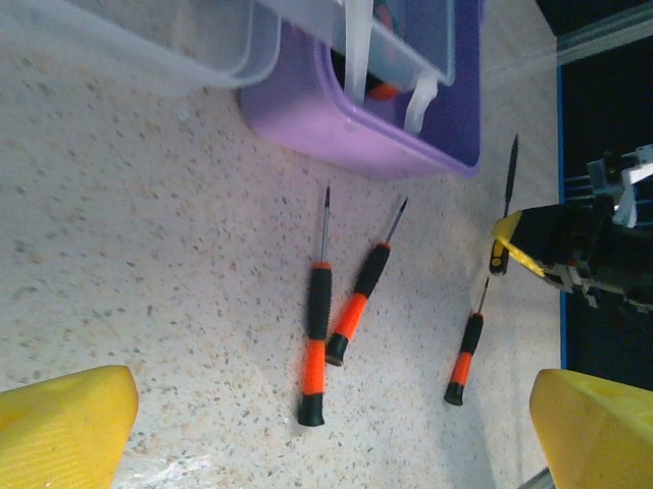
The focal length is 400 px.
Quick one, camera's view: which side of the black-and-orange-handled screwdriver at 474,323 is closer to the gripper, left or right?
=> left
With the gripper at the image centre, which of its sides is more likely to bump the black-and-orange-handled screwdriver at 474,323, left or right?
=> right
